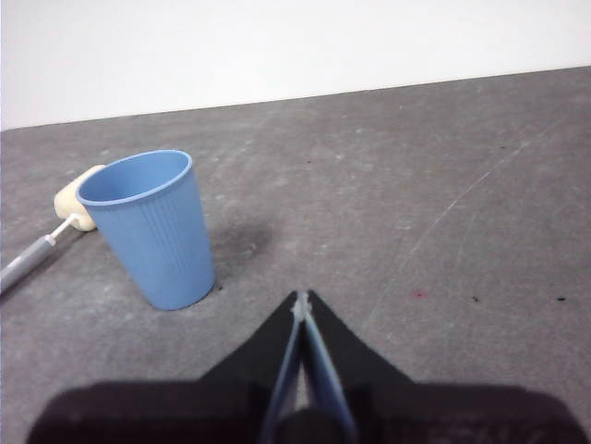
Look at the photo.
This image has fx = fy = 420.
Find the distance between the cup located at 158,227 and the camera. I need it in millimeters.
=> 277 mm
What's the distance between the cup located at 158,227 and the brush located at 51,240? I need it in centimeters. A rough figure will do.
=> 21 cm
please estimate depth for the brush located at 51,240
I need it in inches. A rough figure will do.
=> 16 in
